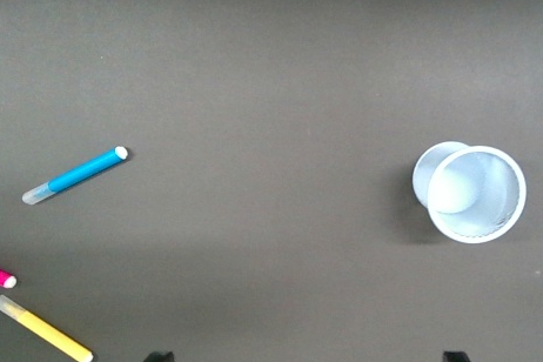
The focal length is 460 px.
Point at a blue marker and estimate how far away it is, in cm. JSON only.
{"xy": [100, 163], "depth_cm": 50.4}
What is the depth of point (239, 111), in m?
0.50
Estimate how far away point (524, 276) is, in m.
0.53
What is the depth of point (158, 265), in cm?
53.9
